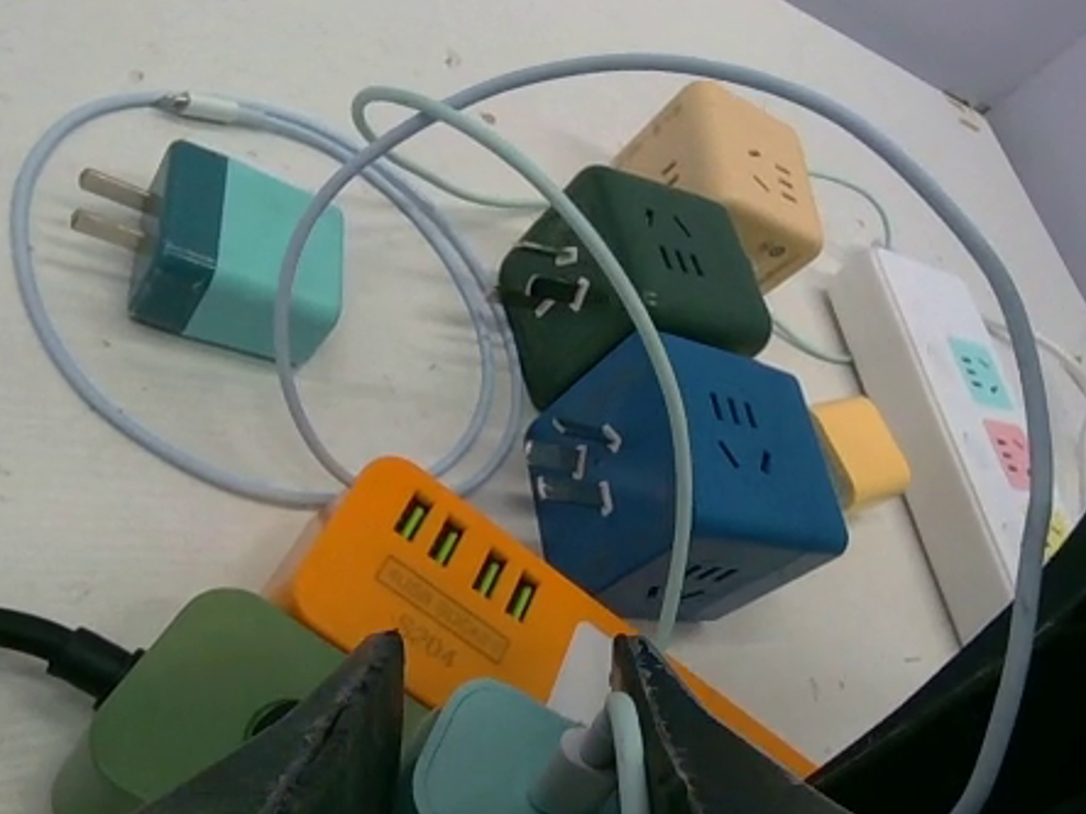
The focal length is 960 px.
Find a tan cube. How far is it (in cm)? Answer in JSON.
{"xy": [710, 143], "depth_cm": 32.2}
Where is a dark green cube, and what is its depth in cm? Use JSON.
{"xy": [673, 240], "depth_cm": 27.3}
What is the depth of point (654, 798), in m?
0.10
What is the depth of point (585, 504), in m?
0.25
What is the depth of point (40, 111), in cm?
23.4
